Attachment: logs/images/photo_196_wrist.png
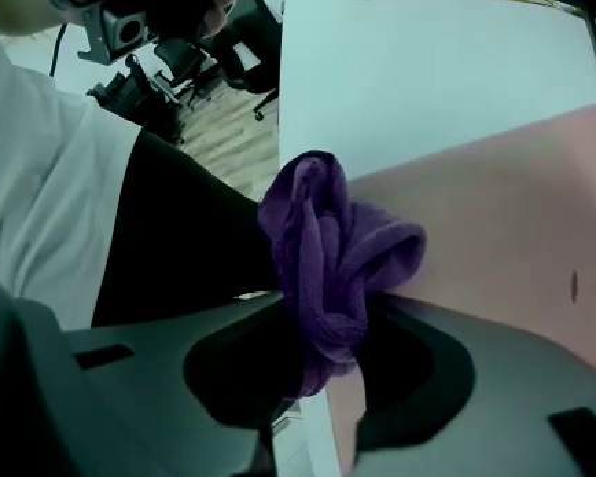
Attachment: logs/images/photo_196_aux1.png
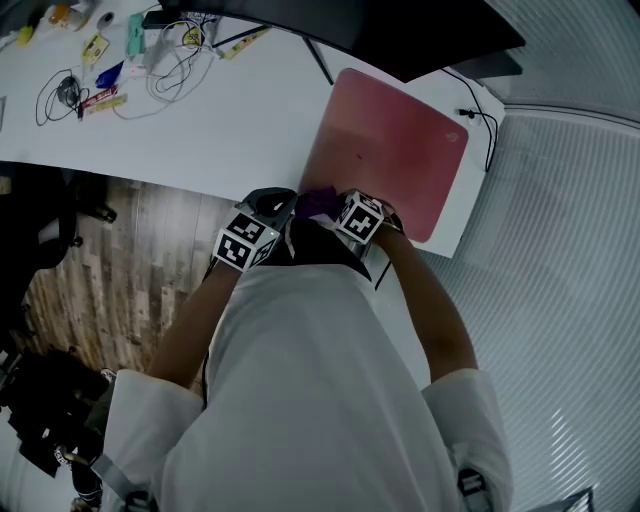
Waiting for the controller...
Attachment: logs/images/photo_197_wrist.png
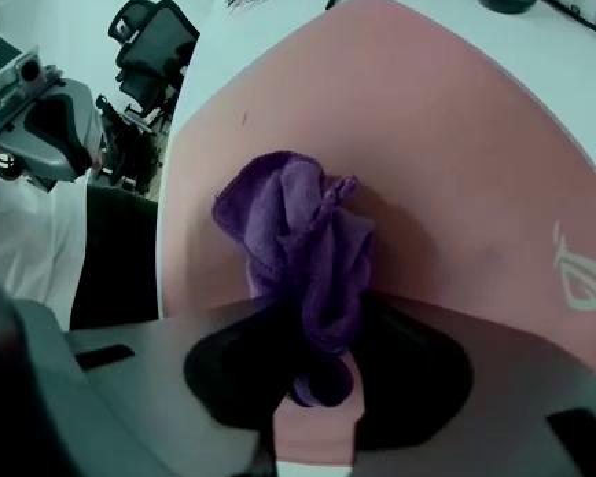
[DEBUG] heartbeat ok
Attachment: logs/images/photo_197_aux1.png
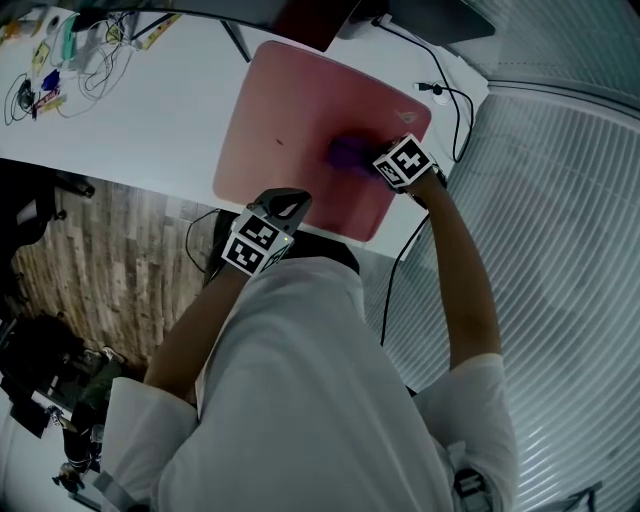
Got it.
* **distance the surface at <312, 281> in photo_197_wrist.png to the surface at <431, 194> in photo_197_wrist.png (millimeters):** 84
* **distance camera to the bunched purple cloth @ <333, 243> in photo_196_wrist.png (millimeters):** 96
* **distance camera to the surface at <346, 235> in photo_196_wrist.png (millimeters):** 99
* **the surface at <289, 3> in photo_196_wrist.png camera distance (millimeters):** 401
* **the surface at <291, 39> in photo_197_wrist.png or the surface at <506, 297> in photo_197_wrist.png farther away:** surface at <291, 39> in photo_197_wrist.png
